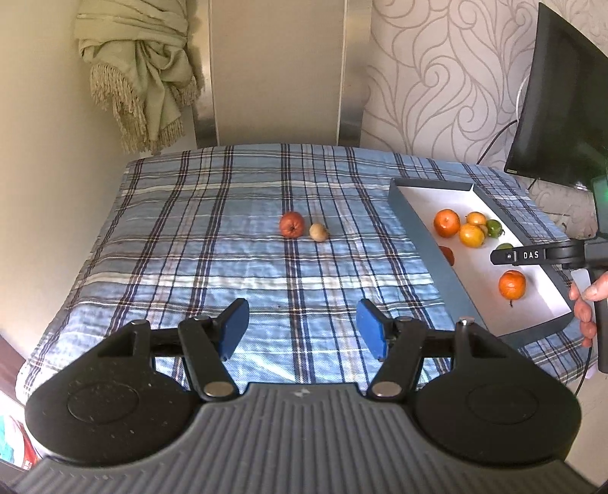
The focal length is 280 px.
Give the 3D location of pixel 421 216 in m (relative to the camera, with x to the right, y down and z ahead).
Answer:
(0.177, -0.034, 0.403)

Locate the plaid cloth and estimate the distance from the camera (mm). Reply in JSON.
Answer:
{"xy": [228, 265], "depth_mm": 326}

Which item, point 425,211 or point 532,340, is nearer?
point 532,340

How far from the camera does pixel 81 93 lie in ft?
1.15

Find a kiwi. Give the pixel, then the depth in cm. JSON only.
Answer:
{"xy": [318, 231], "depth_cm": 35.7}

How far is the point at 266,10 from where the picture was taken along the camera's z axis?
44.4 cm

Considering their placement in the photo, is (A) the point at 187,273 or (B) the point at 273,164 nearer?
(A) the point at 187,273

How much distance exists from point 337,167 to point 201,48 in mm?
393

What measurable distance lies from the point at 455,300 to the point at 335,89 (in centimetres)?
50.4

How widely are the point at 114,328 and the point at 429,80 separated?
2.592 ft

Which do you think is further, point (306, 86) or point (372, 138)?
point (372, 138)

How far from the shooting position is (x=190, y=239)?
1.180 feet

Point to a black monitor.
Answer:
(562,113)

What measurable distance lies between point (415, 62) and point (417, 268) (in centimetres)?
53.4

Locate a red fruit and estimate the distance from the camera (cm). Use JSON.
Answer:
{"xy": [292, 224], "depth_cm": 35.6}

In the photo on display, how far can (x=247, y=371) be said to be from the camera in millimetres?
216

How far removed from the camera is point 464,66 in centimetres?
54.8

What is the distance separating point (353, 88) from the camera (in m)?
0.55

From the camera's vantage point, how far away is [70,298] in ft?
0.92

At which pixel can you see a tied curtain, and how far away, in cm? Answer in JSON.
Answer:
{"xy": [137, 75], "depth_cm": 37.3}

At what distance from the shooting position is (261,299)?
0.952ft

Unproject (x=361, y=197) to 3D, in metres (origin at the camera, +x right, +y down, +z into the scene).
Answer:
(0.095, -0.068, 0.456)
